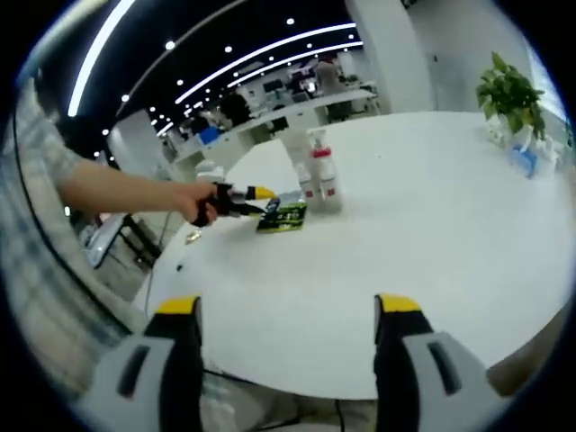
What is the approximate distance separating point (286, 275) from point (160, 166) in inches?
172.20

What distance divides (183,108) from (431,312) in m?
6.348

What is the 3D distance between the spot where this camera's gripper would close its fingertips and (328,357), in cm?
14.5

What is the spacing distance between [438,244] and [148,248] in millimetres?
1052

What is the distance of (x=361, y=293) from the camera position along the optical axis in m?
0.252

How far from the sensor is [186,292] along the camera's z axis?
1.194ft

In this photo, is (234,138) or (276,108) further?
(276,108)

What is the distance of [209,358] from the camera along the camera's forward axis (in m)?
0.219

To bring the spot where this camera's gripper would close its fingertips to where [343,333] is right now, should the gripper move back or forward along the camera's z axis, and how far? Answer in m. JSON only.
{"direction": "forward", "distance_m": 0.082}

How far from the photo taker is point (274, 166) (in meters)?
0.751

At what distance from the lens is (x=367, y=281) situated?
266 millimetres

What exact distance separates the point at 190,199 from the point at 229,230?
0.173m

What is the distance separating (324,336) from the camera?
21.5cm

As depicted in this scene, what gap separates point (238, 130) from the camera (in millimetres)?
2556

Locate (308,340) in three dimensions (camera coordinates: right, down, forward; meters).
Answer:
(0.027, 0.173, 0.217)

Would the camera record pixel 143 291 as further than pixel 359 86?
No

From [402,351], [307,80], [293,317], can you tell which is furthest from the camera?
[307,80]

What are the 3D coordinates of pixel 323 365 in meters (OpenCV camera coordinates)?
(0.044, 0.190, 0.178)

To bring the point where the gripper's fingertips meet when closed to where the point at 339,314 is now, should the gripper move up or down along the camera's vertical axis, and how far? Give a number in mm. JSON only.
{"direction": "down", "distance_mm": 88}

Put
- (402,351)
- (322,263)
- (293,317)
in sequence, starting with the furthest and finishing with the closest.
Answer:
(322,263) → (293,317) → (402,351)

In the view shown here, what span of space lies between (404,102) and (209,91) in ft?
17.502

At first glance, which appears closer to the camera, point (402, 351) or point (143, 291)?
point (402, 351)

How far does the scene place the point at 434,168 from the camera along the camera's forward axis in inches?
16.11

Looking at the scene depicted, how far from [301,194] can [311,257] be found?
0.212 metres

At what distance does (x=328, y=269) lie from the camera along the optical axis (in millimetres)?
315

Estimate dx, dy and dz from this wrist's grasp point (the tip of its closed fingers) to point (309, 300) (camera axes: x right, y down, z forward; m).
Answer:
(0.022, 0.079, 0.148)

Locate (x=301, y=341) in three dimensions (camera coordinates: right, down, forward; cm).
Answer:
(1.8, 17.6, 21.9)
